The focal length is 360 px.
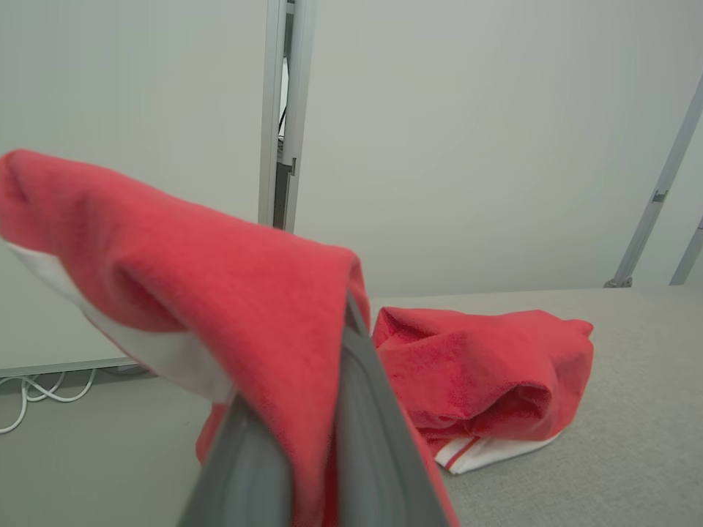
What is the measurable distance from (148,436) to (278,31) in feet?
2.524

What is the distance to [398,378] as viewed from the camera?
0.917 ft

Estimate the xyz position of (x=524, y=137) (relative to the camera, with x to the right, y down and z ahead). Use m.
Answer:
(0.389, -0.284, 0.838)

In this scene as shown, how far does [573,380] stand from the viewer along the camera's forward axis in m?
0.297

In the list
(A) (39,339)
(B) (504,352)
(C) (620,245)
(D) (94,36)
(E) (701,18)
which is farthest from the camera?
(C) (620,245)

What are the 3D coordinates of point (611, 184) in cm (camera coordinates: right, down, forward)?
(69.8, -21.3, 101.1)

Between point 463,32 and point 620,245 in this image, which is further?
point 620,245

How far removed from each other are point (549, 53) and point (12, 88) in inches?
38.26

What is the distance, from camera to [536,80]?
78.2cm

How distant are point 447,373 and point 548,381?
0.202 ft

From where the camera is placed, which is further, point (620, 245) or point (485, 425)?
point (620, 245)

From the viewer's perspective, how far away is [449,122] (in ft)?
2.477

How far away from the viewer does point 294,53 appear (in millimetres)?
597

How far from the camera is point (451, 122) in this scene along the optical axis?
756mm

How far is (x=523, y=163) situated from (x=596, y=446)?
713mm

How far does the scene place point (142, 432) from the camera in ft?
2.148

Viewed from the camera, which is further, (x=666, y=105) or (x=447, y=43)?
(x=666, y=105)

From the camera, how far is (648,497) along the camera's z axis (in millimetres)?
268

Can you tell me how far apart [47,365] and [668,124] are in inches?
62.60

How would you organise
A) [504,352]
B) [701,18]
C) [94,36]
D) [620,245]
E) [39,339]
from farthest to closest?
[620,245] → [701,18] → [39,339] → [94,36] → [504,352]

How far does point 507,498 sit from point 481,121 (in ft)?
2.375

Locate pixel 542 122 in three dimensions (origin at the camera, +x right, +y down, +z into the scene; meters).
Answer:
(0.428, -0.318, 0.837)

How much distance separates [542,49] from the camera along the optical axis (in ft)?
2.474
